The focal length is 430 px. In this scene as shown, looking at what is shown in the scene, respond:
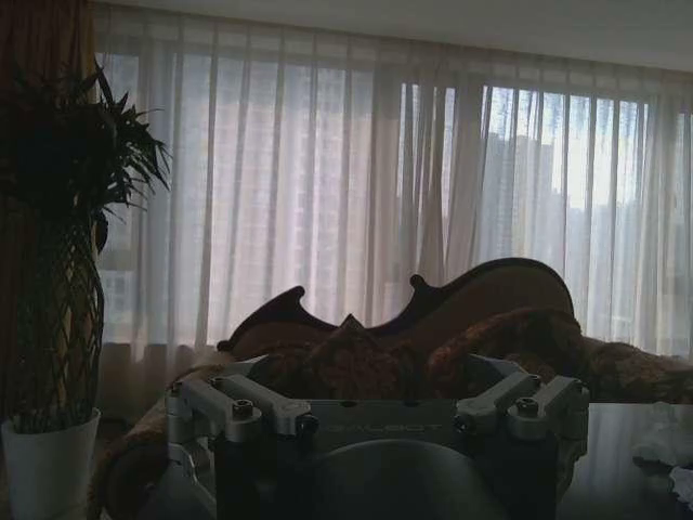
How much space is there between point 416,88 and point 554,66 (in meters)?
0.936

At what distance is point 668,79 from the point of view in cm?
279.5

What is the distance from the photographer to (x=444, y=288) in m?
2.013

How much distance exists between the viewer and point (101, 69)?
1667 millimetres

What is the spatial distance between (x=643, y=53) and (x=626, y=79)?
446 millimetres

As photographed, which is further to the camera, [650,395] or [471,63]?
[471,63]

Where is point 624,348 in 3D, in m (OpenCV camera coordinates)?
(1.110, 0.338, 1.696)

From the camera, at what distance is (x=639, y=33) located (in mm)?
2129

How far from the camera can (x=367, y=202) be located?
254.6 cm

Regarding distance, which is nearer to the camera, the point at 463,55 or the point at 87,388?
the point at 87,388

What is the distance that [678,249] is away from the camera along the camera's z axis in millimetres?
2835

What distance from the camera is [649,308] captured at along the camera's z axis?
2.812m

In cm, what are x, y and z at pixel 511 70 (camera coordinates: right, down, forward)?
(103.0, -121.4, 266.5)

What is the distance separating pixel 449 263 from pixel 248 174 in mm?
1317

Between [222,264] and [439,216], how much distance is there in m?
1.314

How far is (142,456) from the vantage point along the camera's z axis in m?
0.967
